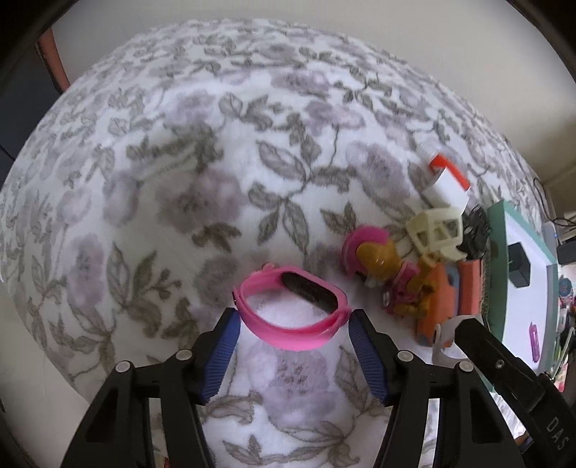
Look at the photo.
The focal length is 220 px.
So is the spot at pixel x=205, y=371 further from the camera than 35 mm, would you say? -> yes
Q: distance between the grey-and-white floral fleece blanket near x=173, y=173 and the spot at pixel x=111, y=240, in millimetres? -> 79 mm
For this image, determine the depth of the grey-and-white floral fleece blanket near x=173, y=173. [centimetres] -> 16.2 cm
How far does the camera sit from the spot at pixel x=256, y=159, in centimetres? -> 17.4 cm
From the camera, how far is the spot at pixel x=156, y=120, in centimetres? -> 17.4 cm
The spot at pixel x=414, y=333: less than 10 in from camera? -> yes
